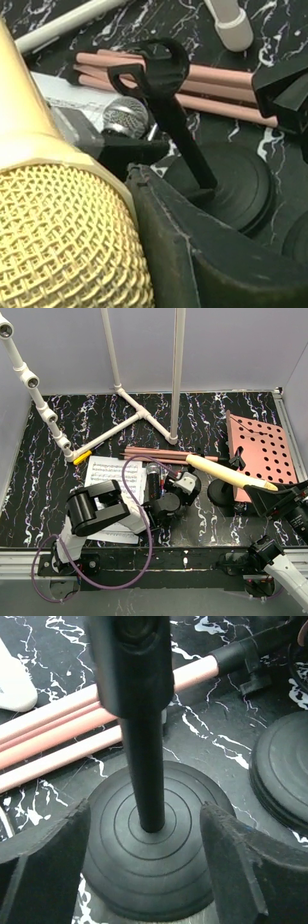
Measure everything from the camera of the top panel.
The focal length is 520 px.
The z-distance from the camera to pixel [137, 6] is 75.0 cm.
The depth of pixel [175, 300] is 9.7 cm.
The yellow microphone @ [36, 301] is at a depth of 9.3 cm.
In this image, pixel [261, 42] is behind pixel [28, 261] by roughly 52.1 cm.
